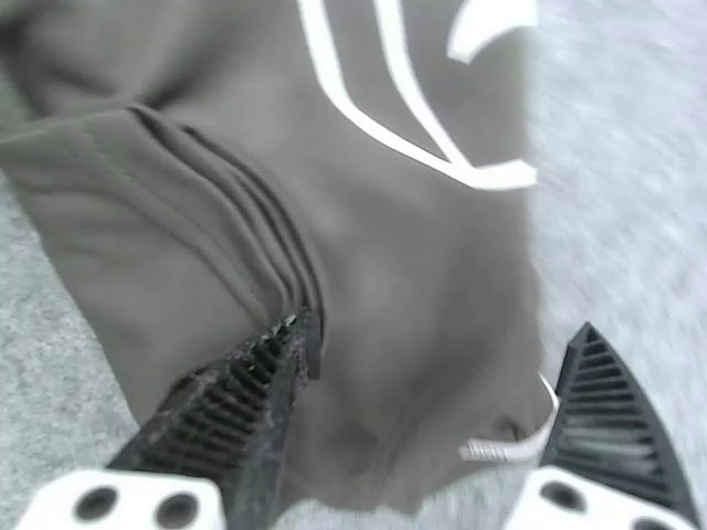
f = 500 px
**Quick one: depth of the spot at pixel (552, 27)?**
That's 15.0 centimetres.

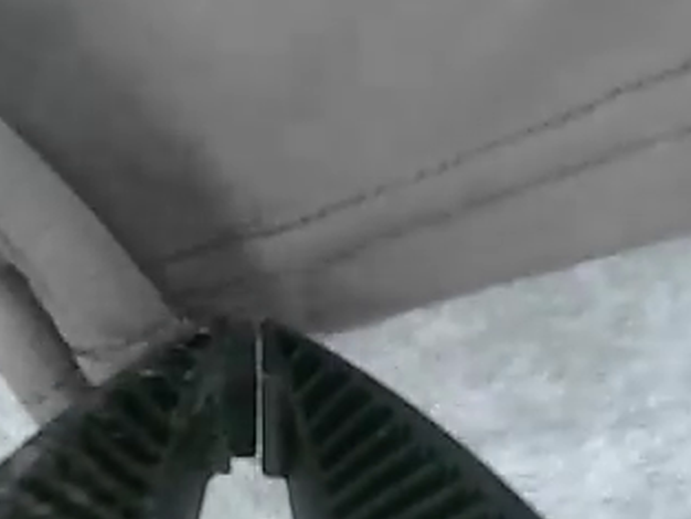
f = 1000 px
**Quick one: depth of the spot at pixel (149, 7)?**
That's 12.7 centimetres.

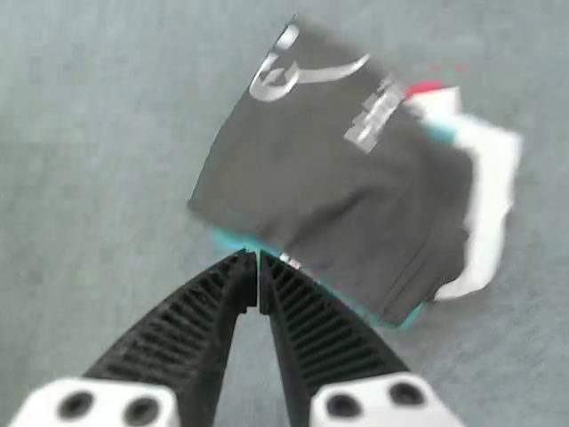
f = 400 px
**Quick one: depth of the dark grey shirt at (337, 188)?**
That's 24.7 centimetres.

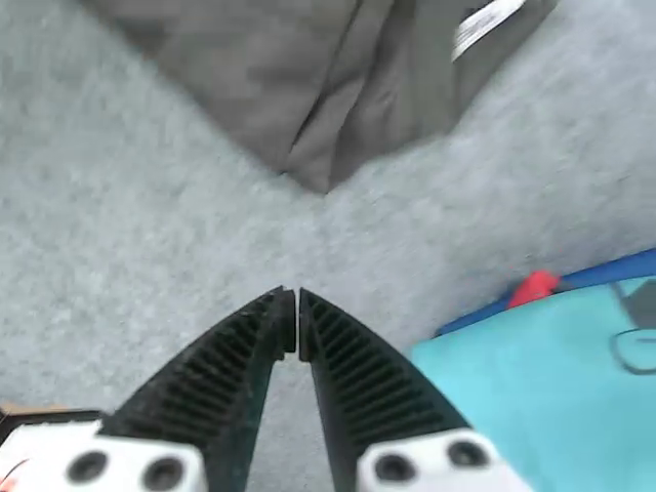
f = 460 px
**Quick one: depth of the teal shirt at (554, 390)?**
That's 19.7 centimetres.

